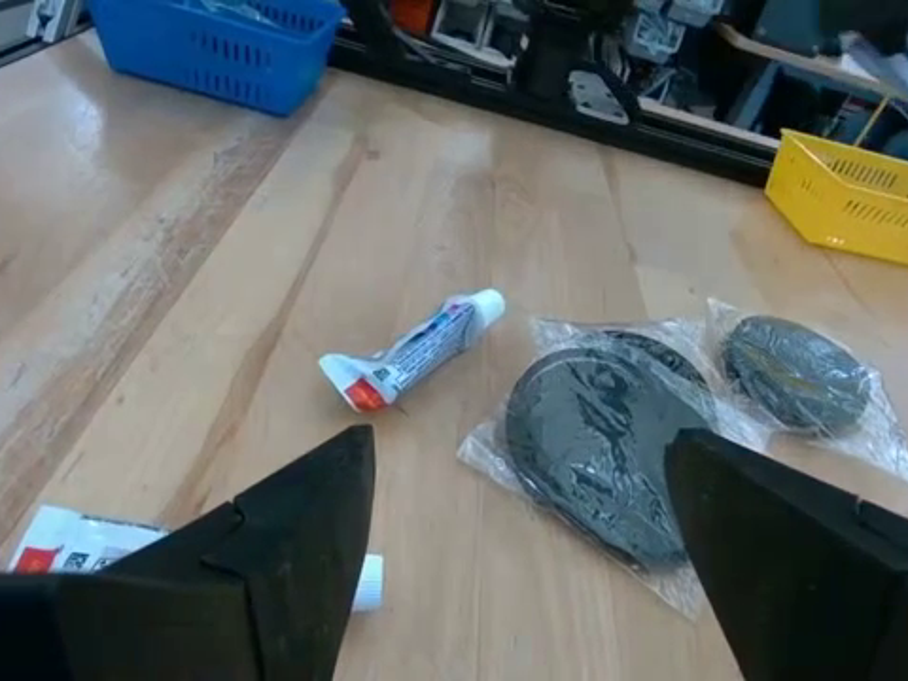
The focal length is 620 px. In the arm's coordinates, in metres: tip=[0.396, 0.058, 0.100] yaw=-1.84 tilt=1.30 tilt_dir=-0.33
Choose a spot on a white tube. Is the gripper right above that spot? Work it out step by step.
White tube: pixel (369, 379)
Going straight down, the gripper lands: below the image
Error right in the image ~ -0.030 m
Error up in the image ~ 0.107 m
Image right, in the arm's axes = (cos(yaw), sin(yaw)) = (cos(-1.84), sin(-1.84)) = (-0.266, -0.964)
Image up, in the arm's axes = (-sin(yaw), cos(yaw)) = (0.964, -0.266)
Move = error right * image right + error up * image up = -0.030 * (-0.266, -0.964) + 0.107 * (0.964, -0.266) = (0.111, 0.000) m
New position = tip + move = (0.396, 0.058) + (0.111, 0.000) = (0.507, 0.058) m
Distance to move = sqrt(0.111**2 + 0.000**2) = 0.111 m
Lined up (within 0.02 m)? 0.111 >= 0.02, so no
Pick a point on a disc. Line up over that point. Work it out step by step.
Disc: pixel (799, 375)
Going straight down, the gripper lands: below the image
Error right in the image ~ 0.194 m
Error up in the image ~ 0.181 m
Image right, in the arm's axes = (cos(yaw), sin(yaw)) = (cos(-1.84), sin(-1.84)) = (-0.266, -0.964)
Image up, in the arm's axes = (-sin(yaw), cos(yaw)) = (0.964, -0.266)
Move = error right * image right + error up * image up = 0.194 * (-0.266, -0.964) + 0.181 * (0.964, -0.266) = (0.123, -0.235) m
New position = tip + move = (0.396, 0.058) + (0.123, -0.235) = (0.519, -0.177) m
Distance to move = sqrt(0.123**2 + (-0.235)**2) = 0.265 m
Already lined up (within 0.02 m)? 0.265 >= 0.02, so no
